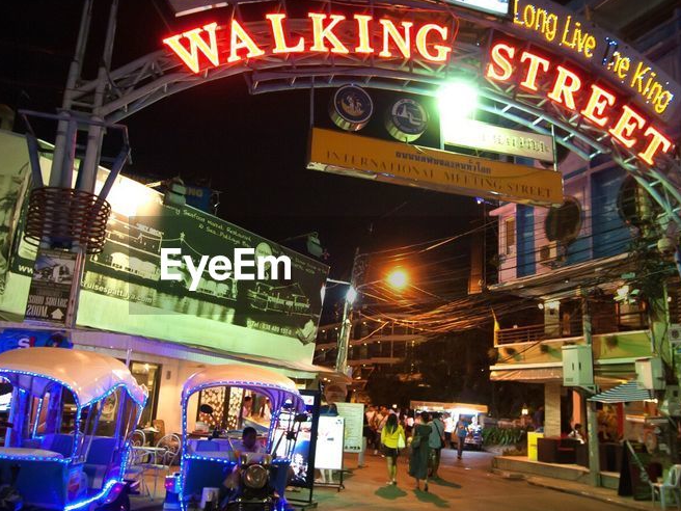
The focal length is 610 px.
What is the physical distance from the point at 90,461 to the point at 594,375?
16501mm

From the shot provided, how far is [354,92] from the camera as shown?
1082 cm

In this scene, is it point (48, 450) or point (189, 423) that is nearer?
point (48, 450)

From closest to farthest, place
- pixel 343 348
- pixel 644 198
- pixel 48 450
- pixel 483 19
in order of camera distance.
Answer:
pixel 48 450
pixel 483 19
pixel 644 198
pixel 343 348

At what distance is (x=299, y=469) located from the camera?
12.6 meters

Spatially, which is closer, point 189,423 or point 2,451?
point 2,451

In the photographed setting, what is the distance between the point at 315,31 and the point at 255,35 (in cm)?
99

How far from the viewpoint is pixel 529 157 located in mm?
12311

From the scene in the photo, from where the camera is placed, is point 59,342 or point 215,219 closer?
point 59,342

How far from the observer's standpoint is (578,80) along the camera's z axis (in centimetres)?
1187

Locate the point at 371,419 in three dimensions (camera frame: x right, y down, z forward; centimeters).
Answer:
(157, 863, 3222)

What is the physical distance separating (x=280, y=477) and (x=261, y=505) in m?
2.77

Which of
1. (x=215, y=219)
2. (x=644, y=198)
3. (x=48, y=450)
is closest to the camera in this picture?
(x=48, y=450)

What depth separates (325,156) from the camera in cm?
997

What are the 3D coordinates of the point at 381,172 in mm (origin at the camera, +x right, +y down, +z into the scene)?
(663, -1362, 10164)

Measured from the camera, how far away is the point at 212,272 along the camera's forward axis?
63.0ft

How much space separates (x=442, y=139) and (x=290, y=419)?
18.5ft

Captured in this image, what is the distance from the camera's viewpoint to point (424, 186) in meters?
10.5

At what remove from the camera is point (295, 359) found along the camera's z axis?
2319 centimetres

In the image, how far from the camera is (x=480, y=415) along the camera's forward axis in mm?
46119

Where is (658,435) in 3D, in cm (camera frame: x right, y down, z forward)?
(788, 448, 1533)

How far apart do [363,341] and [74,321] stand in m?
24.5

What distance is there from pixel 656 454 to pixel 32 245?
53.3 feet
